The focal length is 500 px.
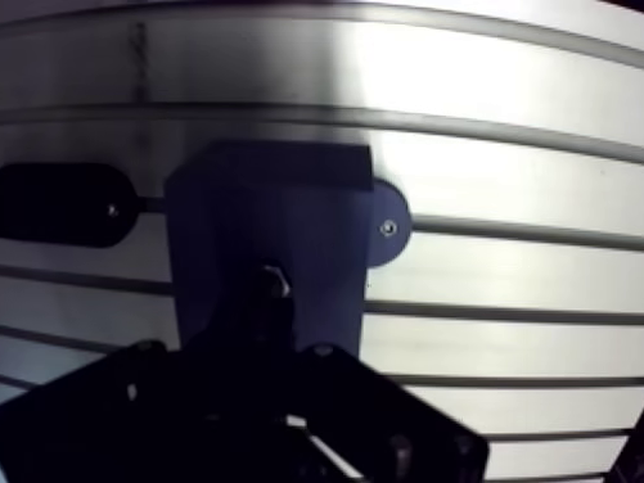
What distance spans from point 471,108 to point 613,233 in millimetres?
112

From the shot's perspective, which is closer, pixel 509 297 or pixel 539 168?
pixel 539 168

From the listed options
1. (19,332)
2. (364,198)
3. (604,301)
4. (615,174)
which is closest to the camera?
(364,198)

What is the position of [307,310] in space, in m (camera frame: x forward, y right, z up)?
(0.185, -0.005, -0.026)

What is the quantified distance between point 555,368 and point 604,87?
169 millimetres

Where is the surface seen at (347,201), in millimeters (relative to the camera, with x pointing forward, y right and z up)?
(167, 9, 14)

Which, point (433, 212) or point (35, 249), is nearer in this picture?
point (433, 212)

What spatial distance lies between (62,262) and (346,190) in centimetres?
19.6

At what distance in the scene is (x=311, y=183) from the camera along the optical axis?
6.72 inches

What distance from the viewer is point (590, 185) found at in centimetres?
22.5

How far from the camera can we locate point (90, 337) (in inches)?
11.40

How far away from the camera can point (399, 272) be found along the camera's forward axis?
0.832ft

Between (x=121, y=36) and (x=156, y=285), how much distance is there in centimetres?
14.0

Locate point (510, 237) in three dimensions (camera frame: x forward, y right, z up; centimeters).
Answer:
(24.3, 9.8, 0.3)

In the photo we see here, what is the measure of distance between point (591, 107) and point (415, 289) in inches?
5.21

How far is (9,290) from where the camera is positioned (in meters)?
0.281

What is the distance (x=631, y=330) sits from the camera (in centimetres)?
25.8

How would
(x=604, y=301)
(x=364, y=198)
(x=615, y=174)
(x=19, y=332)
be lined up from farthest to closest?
(x=19, y=332) → (x=604, y=301) → (x=615, y=174) → (x=364, y=198)

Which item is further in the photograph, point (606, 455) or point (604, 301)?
point (606, 455)

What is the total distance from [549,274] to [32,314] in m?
0.322

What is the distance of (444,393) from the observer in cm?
28.5

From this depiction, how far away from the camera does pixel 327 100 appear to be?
22.0 centimetres

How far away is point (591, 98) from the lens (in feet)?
0.679
